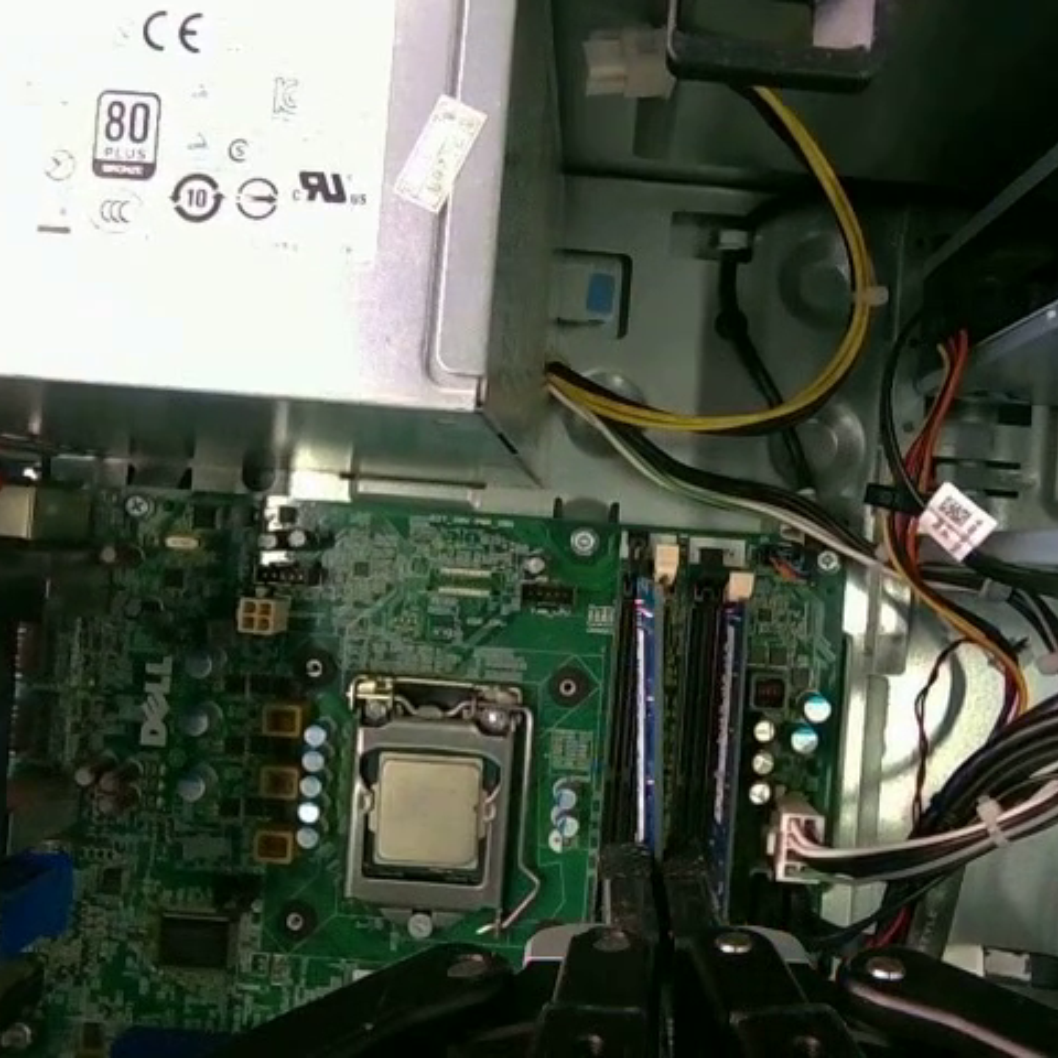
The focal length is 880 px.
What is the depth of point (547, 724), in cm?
25.7
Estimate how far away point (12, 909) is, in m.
0.23
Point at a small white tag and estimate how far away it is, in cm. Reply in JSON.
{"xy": [426, 177], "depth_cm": 11.8}
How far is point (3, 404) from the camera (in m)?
0.15
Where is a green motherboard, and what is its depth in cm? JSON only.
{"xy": [256, 662], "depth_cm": 25.6}
